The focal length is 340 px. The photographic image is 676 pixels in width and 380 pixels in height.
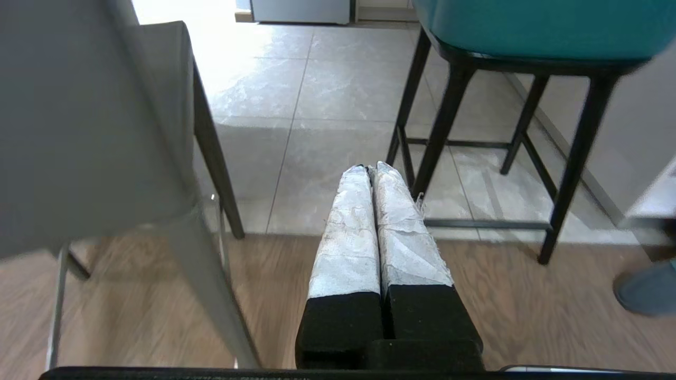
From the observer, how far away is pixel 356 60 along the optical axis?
176.4 cm

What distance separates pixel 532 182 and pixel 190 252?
3.620 ft

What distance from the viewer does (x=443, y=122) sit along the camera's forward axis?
2.138 feet

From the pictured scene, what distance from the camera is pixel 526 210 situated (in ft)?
3.35

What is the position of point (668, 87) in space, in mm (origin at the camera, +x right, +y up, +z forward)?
(745, 241, 760)

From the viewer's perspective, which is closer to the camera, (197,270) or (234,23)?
(197,270)

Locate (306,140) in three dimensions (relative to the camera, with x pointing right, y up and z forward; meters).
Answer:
(-0.118, 0.199, 1.256)

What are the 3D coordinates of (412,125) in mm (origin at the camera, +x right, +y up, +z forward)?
(294, 270, 1347)

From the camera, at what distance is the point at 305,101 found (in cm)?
145.6

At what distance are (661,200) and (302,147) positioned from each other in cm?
104.8

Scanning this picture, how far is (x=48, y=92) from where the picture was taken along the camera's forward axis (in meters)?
0.20

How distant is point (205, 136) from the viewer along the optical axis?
63.0cm

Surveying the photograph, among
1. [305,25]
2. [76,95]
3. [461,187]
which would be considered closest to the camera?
[76,95]

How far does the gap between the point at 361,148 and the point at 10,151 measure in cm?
106.7

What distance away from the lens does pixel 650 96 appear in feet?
2.63

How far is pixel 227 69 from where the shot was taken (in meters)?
1.66

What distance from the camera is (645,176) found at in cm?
80.7

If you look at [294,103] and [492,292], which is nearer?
[492,292]

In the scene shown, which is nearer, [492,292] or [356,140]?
[492,292]

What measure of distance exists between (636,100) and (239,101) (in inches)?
51.88

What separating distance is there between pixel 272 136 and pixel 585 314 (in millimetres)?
1072

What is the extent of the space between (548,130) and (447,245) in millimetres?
694

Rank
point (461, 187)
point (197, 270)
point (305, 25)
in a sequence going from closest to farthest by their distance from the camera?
point (197, 270), point (461, 187), point (305, 25)
